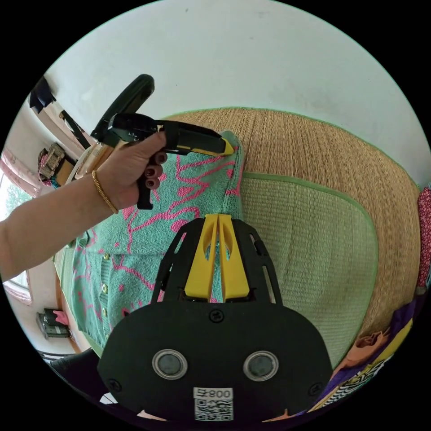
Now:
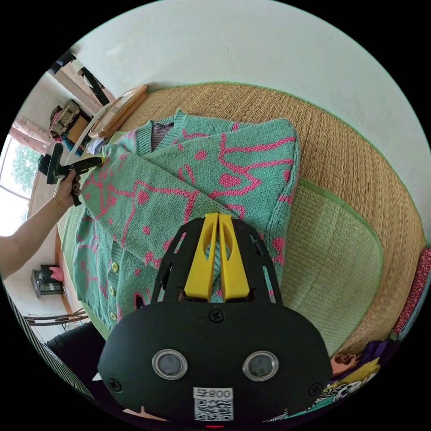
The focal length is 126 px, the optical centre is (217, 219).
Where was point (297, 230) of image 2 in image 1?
[255, 218]
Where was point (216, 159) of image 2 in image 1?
[174, 177]
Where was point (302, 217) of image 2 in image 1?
[256, 204]
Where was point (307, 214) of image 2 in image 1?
[260, 201]
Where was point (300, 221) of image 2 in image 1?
[255, 209]
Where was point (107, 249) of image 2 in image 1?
[97, 274]
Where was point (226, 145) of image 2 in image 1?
[180, 164]
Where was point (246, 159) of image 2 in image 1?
[197, 171]
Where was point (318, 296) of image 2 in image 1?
[300, 277]
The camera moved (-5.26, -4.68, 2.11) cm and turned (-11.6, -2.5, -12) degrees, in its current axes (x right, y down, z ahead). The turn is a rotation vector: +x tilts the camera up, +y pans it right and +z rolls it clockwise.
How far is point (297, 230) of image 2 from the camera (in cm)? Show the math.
Match in image 1: (255, 218)
Lens distortion: too large to triangulate
Estimated depth ≈ 17.3 cm
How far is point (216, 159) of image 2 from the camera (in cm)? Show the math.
Match in image 1: (174, 177)
Lens distortion: too large to triangulate
Estimated depth ≈ 20.0 cm
